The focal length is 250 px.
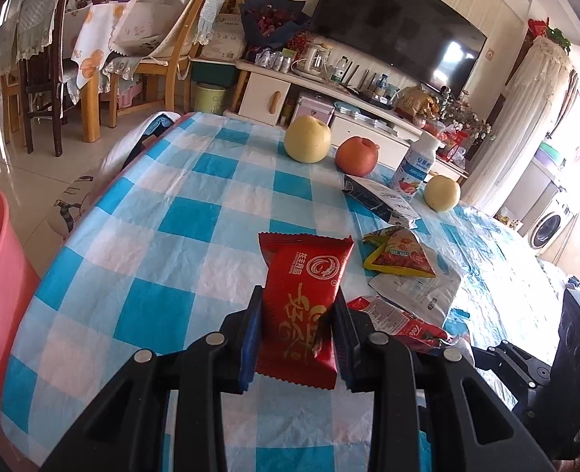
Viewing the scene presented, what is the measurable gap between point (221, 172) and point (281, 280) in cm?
24.3

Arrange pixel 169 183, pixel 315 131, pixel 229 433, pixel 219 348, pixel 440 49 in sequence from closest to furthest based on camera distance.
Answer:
1. pixel 219 348
2. pixel 229 433
3. pixel 169 183
4. pixel 315 131
5. pixel 440 49

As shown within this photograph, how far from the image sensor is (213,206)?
0.263m

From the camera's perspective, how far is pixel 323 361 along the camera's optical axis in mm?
96

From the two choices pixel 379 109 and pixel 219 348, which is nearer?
pixel 219 348

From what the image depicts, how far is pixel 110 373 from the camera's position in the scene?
115mm

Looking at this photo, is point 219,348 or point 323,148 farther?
point 323,148

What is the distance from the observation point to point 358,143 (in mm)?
398

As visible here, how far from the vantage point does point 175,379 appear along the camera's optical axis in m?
0.064

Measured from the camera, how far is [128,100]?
1238mm

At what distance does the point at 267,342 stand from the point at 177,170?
0.265 m

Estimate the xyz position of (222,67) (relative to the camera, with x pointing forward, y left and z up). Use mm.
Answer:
(1184, 414, 1007)

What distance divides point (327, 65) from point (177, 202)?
1556 mm

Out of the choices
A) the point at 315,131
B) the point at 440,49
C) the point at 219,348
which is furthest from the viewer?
the point at 440,49

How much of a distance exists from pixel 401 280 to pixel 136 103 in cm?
194.7

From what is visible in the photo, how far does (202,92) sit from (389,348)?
1.638 meters

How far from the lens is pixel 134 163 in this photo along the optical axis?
0.856 ft

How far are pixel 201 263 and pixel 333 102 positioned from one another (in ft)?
4.735

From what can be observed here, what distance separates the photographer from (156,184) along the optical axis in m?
0.258

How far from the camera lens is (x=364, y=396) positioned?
6.37 inches

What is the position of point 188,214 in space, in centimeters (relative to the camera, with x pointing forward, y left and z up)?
(24.3, 10.8, 2.3)

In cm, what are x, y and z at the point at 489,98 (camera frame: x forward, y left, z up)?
(127.9, -164.7, 113.0)

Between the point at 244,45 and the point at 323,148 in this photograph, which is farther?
the point at 244,45
